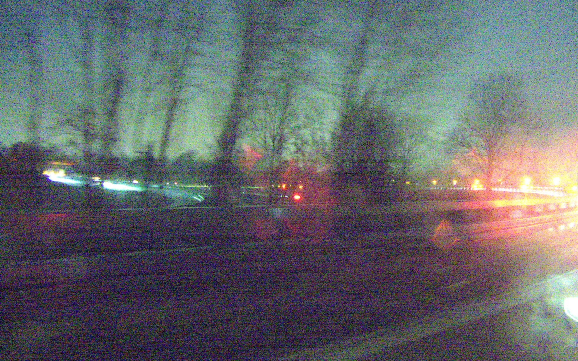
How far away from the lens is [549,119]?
24.4 m

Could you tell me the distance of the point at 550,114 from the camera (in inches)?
966

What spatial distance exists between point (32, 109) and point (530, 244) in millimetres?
20074

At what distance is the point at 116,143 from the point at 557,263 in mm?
11109

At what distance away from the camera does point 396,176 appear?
108ft

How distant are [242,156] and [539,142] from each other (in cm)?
2597

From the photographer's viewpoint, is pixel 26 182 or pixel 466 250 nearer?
pixel 466 250

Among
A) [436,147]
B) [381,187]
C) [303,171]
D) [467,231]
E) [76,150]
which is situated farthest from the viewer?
[381,187]

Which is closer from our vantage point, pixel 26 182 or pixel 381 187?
pixel 26 182

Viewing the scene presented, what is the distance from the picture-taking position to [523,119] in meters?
24.8

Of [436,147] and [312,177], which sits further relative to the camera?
[312,177]

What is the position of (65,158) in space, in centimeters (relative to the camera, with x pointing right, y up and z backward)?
(-1689, 178, -2214)

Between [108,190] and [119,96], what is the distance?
10.5 feet

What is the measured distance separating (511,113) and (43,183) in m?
37.2

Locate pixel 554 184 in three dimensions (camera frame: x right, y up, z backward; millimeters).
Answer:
(47880, -274, -53967)

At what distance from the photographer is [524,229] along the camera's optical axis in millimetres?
8040

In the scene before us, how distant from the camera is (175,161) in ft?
27.5

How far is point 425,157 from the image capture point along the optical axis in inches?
603

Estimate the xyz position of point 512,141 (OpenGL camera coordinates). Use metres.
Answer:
(19.60, 3.53, -26.23)

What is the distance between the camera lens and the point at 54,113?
68.7 feet

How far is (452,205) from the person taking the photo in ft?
18.9

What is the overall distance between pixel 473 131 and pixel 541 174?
43491 millimetres

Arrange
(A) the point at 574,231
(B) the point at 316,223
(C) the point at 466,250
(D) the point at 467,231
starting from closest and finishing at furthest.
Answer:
(B) the point at 316,223, (D) the point at 467,231, (C) the point at 466,250, (A) the point at 574,231
